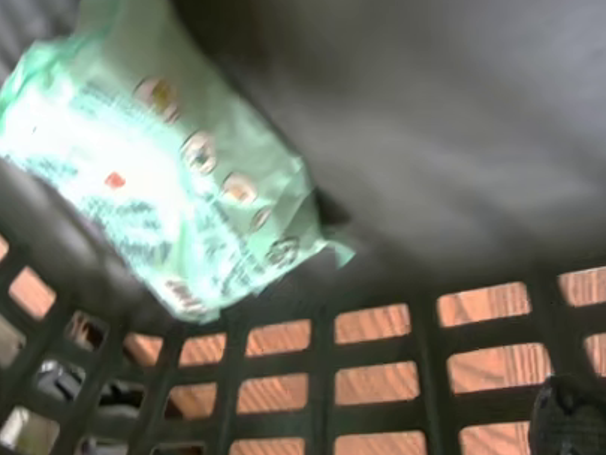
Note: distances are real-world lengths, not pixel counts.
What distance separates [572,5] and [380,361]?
11.2cm

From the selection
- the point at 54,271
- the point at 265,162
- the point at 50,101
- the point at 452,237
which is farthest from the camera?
the point at 54,271

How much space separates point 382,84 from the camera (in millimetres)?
147

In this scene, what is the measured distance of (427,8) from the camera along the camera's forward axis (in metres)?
0.133

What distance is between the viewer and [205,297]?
0.165 metres

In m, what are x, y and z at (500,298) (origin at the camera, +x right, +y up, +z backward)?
(0.062, -0.023, -0.162)

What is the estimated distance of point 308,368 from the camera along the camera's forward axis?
171 mm

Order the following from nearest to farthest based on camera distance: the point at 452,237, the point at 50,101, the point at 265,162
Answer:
the point at 50,101 < the point at 265,162 < the point at 452,237

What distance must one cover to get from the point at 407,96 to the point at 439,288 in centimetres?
6.7

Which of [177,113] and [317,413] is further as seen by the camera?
[317,413]

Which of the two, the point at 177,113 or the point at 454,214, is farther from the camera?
the point at 454,214

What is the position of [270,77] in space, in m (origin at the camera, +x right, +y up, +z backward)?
(-0.010, 0.046, -0.149)

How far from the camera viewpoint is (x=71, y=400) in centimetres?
17.8

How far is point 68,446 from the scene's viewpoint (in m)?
0.168

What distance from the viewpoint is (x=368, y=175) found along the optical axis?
166 millimetres

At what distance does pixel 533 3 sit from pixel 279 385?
0.446 feet

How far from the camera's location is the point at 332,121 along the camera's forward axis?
0.155 m

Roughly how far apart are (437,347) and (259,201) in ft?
0.238

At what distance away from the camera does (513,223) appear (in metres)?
0.168

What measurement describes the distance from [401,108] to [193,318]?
113 millimetres

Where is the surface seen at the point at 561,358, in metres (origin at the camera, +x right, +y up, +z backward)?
(0.071, -0.036, -0.142)

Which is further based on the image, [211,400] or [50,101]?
[211,400]

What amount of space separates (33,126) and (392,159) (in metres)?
0.110
